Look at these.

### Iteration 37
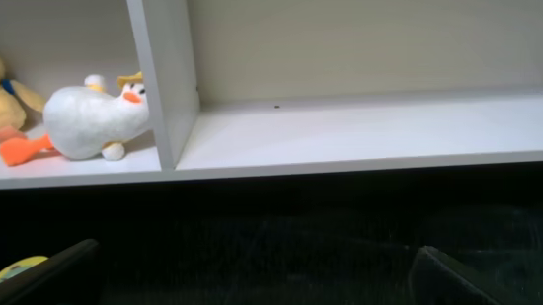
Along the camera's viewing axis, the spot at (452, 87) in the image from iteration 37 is 47.0 centimeters out.
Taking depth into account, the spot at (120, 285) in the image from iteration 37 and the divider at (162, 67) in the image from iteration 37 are 20.9 centimeters apart.

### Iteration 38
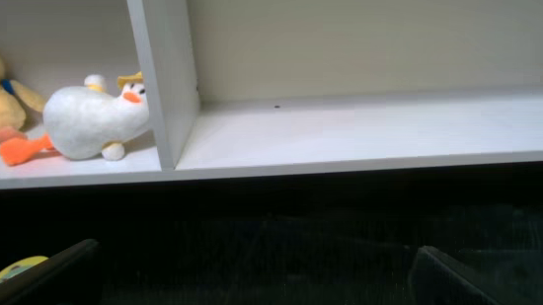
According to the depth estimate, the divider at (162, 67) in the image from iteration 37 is 28.7 centimeters from the camera.
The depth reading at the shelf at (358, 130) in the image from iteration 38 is 37.0 centimeters.
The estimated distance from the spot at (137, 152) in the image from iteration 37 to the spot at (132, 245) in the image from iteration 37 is 10.4 centimeters.
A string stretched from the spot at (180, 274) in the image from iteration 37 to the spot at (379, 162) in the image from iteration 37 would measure 22.2 centimeters.
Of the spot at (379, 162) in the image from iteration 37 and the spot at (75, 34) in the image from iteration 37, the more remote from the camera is the spot at (75, 34) in the image from iteration 37.
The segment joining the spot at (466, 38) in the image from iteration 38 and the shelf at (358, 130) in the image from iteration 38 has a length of 21.9 centimeters.
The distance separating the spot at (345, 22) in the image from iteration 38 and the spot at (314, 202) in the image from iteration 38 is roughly 23.6 centimeters.
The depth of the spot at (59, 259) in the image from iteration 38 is 7.9 centimeters.
